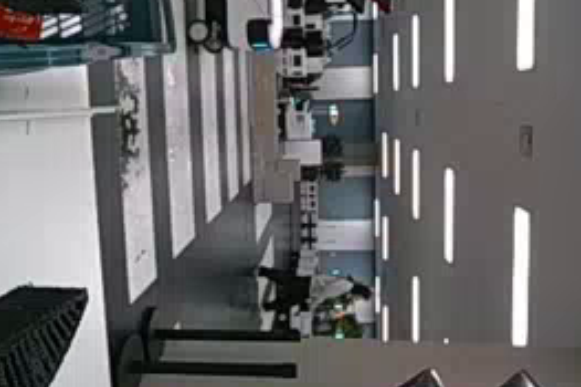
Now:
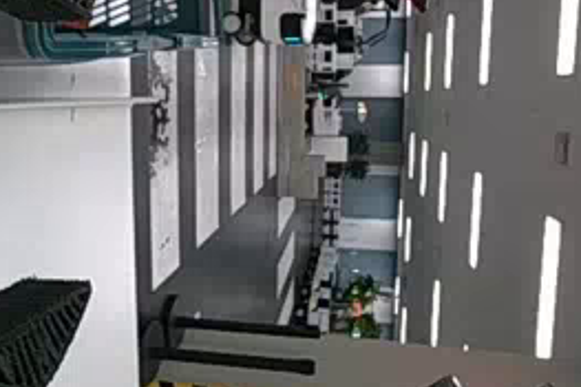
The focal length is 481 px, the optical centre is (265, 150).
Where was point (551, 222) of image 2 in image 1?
[520, 213]
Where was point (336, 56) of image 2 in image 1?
[306, 60]
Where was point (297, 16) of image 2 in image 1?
[263, 22]
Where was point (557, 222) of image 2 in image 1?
[526, 212]
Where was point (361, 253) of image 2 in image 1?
[340, 254]
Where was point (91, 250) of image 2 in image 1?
[60, 267]
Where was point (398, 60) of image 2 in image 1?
[367, 62]
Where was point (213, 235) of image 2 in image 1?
[189, 244]
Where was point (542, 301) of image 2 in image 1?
[516, 291]
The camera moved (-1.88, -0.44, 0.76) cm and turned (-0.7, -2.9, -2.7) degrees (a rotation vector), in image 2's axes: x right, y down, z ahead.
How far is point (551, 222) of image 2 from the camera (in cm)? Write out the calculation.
In image 1: (520, 213)
Lens distortion: small
Corrected for the turn = (520, 213) rotated by (0.7, 2.9, 2.7) degrees = (548, 222)
Disparity in x = 548 − 551 = -3 px, too small to triangulate
Estimated depth ≈ 386.5 cm
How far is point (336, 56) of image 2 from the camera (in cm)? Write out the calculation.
In image 1: (306, 60)
Lens distortion: small
Corrected for the turn = (306, 60) rotated by (0.7, 2.9, 2.7) degrees = (335, 56)
Disparity in x = 335 − 336 = -1 px, too small to triangulate
Estimated depth ≈ 962.0 cm
